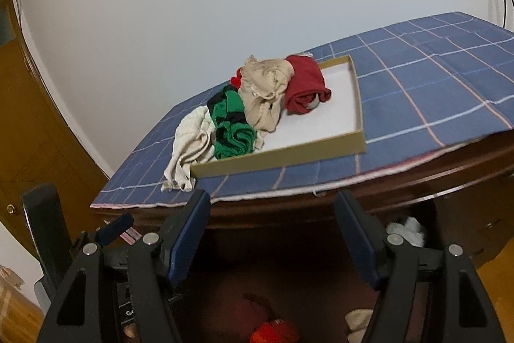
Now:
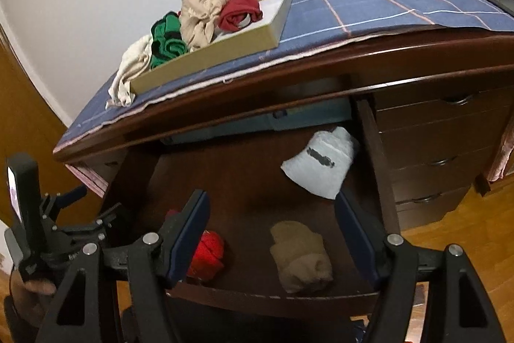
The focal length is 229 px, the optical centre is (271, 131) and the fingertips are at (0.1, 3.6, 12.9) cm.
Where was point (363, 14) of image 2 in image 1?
[441, 105]
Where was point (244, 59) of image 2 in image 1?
[330, 162]
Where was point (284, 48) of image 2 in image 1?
[374, 155]
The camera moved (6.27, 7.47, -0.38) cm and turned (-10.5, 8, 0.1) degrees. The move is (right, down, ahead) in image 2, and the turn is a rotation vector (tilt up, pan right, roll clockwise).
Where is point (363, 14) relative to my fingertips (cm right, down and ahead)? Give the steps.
In image 1: (441, 105)
Lens distortion: too large to triangulate
Depth by eye ≈ 25.0 cm
Right of the camera ≈ 12.0 cm
Down from the camera ≈ -15.1 cm
From the fingertips = (right, down, depth) - fingertips = (12.0, -15.1, 25.0) - (0.1, 3.6, 12.9) = (11.9, -18.7, 12.1) cm
If I closed now, would that point be between the fingertips? no
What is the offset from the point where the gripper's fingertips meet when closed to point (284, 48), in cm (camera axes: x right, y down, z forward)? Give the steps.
In image 1: (374, 155)
Lens distortion: too large to triangulate
Depth by eye ≈ 24.3 cm
Right of the camera ≈ 1.5 cm
Down from the camera ≈ -9.3 cm
From the fingertips = (right, down, depth) - fingertips = (1.5, -9.3, 24.3) - (0.1, 3.6, 12.9) = (1.4, -12.9, 11.4) cm
If I closed now, would that point be between the fingertips? no
